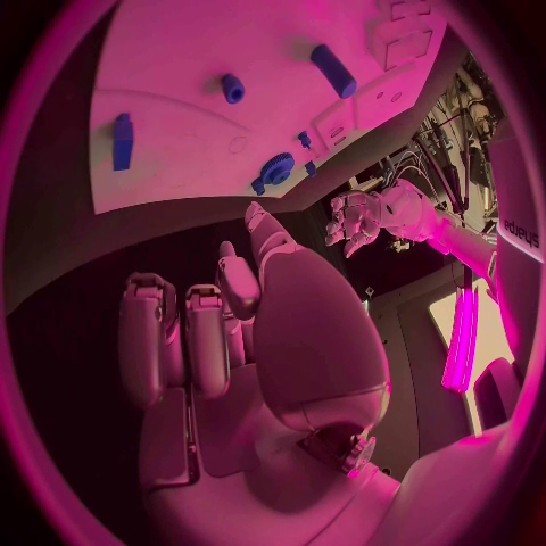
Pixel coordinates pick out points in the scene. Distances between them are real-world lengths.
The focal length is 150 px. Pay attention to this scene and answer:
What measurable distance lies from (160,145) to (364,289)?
10.529 feet

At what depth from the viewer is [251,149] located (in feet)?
0.548

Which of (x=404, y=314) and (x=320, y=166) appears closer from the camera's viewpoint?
(x=320, y=166)

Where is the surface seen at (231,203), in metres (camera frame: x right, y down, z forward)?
(-0.075, -0.113, 0.293)

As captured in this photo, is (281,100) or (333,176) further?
(333,176)

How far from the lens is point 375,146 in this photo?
1.070 feet

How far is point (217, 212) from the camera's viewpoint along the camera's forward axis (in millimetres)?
294

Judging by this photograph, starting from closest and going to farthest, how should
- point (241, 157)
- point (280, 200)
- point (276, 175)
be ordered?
point (241, 157) < point (276, 175) < point (280, 200)

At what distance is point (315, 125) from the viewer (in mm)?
165

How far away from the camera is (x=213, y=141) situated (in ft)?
0.407

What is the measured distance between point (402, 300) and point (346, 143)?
2.929m

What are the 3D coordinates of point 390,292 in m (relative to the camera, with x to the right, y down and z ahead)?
(2.431, 0.320, 2.476)

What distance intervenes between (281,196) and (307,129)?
22.6 centimetres

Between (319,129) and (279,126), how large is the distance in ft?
0.216

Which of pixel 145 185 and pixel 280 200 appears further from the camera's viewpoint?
pixel 280 200

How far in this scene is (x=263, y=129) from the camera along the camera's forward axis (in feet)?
0.458

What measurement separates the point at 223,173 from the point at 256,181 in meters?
0.071

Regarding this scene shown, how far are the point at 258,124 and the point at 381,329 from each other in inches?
102.50

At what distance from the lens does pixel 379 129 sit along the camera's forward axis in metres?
0.233

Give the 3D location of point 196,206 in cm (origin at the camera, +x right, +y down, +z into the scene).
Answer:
(-11.6, -8.5, 22.2)

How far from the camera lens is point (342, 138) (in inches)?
8.46

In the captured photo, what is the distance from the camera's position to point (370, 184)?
1.243m

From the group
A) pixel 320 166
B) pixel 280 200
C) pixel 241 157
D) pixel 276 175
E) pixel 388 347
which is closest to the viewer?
pixel 241 157
